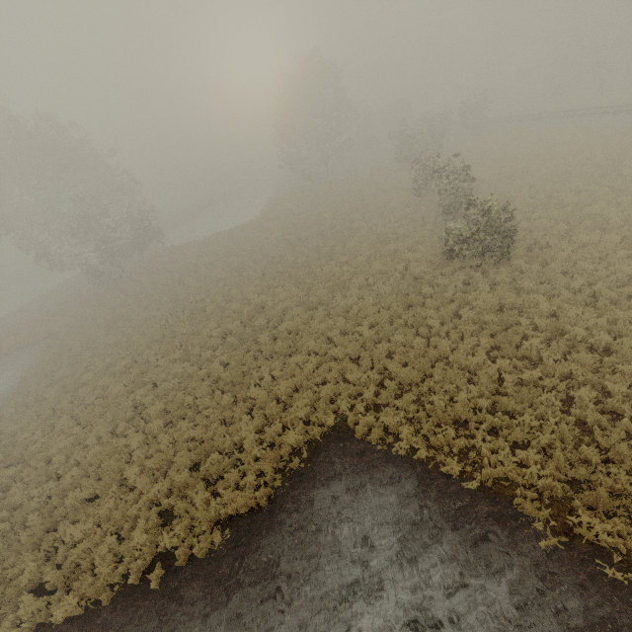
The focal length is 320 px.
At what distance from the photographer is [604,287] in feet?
36.0

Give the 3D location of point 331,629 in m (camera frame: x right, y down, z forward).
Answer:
(0.32, 6.55, 6.60)

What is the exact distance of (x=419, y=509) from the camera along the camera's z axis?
7812mm

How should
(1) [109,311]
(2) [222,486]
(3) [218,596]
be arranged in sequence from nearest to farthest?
(3) [218,596], (2) [222,486], (1) [109,311]

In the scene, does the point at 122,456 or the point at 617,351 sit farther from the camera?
the point at 122,456

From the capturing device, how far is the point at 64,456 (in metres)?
13.4

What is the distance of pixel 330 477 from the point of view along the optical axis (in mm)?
9219

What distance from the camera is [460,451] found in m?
8.53

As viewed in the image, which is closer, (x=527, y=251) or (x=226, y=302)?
(x=527, y=251)

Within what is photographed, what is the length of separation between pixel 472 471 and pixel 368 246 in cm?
1553

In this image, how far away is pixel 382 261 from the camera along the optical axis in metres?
18.4

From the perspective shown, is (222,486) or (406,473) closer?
(406,473)

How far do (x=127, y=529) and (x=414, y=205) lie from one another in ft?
81.6

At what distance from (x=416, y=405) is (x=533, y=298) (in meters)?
6.54

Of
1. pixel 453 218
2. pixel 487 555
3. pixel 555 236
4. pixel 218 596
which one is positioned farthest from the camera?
pixel 453 218

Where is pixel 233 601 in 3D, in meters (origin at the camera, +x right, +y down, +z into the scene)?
(-1.96, 6.81, 7.53)

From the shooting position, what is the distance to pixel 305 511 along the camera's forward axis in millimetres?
8680

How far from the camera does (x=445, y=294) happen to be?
13992 millimetres

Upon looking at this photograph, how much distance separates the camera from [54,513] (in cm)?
1098

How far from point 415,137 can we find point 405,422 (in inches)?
1359

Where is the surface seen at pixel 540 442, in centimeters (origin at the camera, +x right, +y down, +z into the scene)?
(541, 306, 761)
